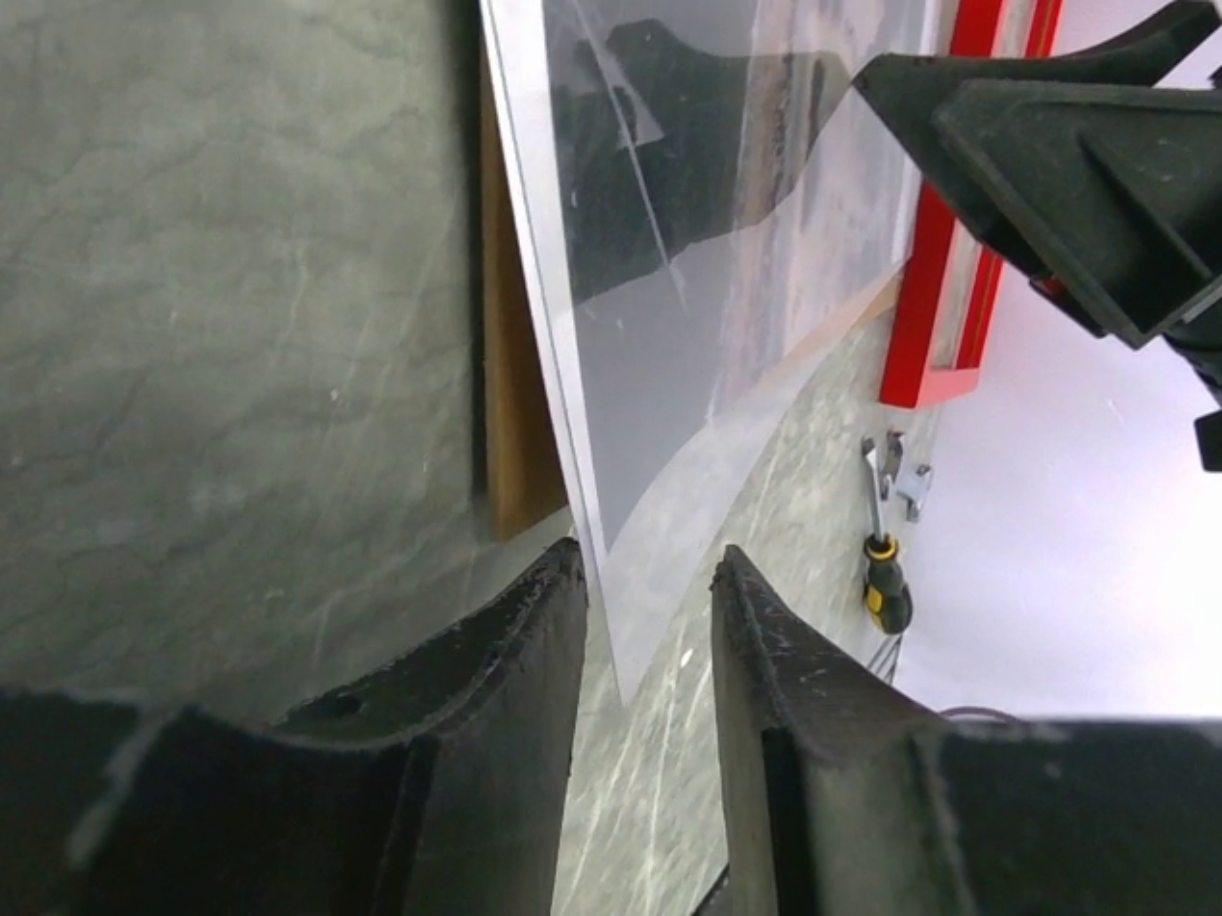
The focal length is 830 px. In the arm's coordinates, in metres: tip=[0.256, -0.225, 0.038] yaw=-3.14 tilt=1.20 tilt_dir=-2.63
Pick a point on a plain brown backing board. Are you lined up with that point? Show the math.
Plain brown backing board: pixel (524, 458)
Where the gripper would land if it went straight down: (527, 526)
Offset right in the image ≈ 0.000 m
Offset up in the image ≈ 0.015 m
Image right, in the arm's axes = (cos(yaw), sin(yaw)) = (cos(-3.14), sin(-3.14)) = (-1.000, -0.002)
Image up, in the arm's axes = (-sin(yaw), cos(yaw)) = (0.002, -1.000)
Move = offset right * image right + offset up * image up = 0.000 * (-1.000, -0.002) + 0.015 * (0.002, -1.000) = (0.000, -0.015) m
Target = tip + move = (0.256, -0.225) + (0.000, -0.015) = (0.256, -0.240) m
Length of the move = sqrt(0.000^2 + (-0.015)^2) = 0.015 m
Lined up (within 0.02 m)? 0.015 < 0.02, so yes
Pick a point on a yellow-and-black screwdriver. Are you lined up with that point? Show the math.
Yellow-and-black screwdriver: pixel (886, 580)
Where the gripper would land if it went straight down: (527, 526)
Offset right in the image ≈ 0.347 m
Offset up in the image ≈ -0.203 m
Image right, in the arm's axes = (cos(yaw), sin(yaw)) = (cos(-3.14), sin(-3.14)) = (-1.000, -0.002)
Image up, in the arm's axes = (-sin(yaw), cos(yaw)) = (0.002, -1.000)
Move = offset right * image right + offset up * image up = 0.347 * (-1.000, -0.002) + (-0.203) * (0.002, -1.000) = (-0.347, 0.202) m
Target = tip + move = (0.256, -0.225) + (-0.347, 0.202) = (-0.091, -0.023) m
Length of the move = sqrt((-0.347)^2 + 0.202^2) = 0.402 m
Lined up (within 0.02 m)? 0.402 >= 0.02, so no
